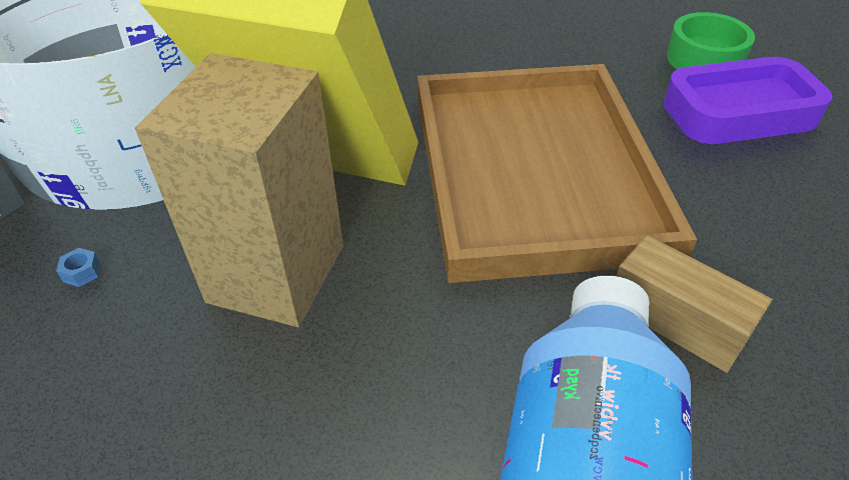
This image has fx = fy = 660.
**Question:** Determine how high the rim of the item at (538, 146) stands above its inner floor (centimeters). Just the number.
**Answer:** 1.1

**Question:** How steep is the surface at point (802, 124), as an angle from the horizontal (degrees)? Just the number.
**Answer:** 90

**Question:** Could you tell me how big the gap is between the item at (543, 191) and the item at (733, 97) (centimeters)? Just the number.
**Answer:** 3.4

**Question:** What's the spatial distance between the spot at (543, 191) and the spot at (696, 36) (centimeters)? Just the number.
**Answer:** 20.3

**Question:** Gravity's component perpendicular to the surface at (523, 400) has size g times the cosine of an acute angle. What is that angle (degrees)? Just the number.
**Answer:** 67

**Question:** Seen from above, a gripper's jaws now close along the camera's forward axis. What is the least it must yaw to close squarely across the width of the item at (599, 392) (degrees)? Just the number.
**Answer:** 75

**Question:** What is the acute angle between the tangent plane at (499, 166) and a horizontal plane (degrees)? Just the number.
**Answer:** 0

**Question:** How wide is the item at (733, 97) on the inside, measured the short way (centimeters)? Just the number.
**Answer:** 3.6

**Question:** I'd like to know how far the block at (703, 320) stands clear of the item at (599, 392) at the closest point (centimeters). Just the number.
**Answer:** 1.5

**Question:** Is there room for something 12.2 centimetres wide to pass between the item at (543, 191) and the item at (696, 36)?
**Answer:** No.

